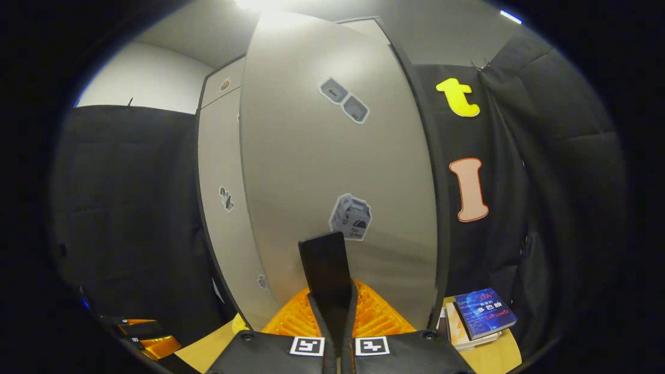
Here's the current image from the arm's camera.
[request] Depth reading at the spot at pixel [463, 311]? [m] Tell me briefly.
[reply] 0.392 meters from the camera.
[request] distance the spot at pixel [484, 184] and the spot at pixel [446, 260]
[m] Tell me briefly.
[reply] approx 0.685 meters
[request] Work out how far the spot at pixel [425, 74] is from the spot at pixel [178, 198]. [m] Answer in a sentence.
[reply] They're about 1.664 meters apart.
